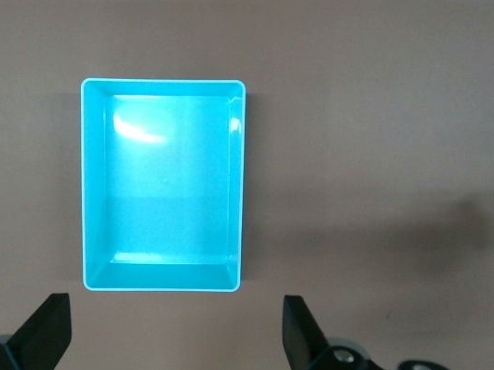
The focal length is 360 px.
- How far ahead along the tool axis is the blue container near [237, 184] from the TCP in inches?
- 16.6 in
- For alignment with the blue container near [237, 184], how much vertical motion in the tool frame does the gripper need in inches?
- Up by 0.7 in
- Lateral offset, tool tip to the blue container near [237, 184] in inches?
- Right by 2.8 in
